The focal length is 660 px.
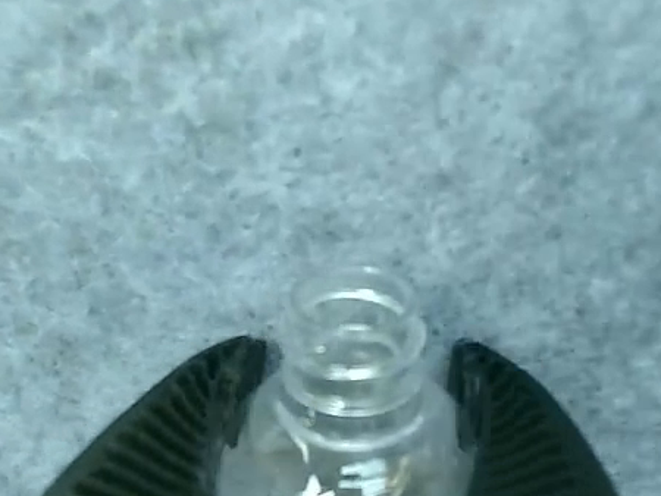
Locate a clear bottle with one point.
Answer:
(356, 320)

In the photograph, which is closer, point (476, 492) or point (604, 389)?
point (476, 492)

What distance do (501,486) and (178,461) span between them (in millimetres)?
43

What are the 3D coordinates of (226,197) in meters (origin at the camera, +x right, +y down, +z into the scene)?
(-0.016, -0.008, 0.103)

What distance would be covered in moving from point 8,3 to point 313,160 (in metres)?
0.048

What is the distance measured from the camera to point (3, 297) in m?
0.114

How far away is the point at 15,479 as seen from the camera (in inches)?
5.22

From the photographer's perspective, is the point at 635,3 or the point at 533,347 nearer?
the point at 635,3

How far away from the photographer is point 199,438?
95 mm

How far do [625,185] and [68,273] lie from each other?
8.9 cm

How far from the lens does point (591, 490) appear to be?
86 mm

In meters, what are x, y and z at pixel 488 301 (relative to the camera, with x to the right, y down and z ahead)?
(0.026, 0.009, 0.109)

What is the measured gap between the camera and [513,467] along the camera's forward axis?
90 mm

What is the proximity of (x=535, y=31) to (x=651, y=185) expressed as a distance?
0.030m

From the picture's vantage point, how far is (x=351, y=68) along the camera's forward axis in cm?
9.3

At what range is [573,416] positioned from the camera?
0.119 metres

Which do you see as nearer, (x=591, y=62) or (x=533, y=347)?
(x=591, y=62)

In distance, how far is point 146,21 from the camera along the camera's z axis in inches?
3.63
